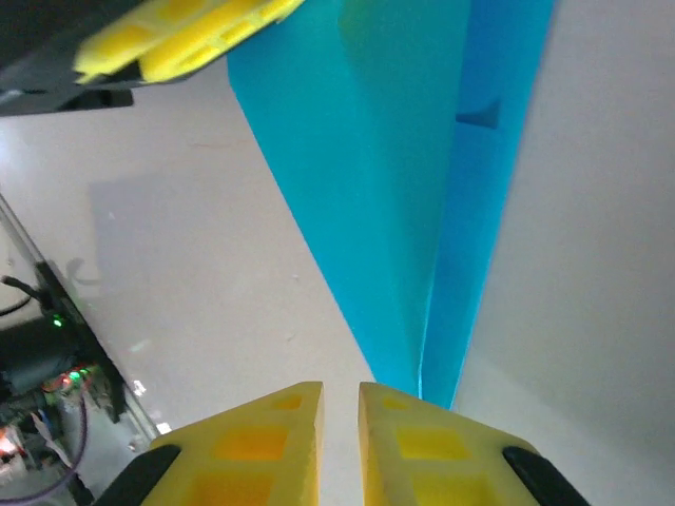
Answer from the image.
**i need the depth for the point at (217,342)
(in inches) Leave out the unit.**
8

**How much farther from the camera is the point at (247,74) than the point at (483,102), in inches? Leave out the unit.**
2

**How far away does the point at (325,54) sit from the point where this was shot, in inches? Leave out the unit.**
4

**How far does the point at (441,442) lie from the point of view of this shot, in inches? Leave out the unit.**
3

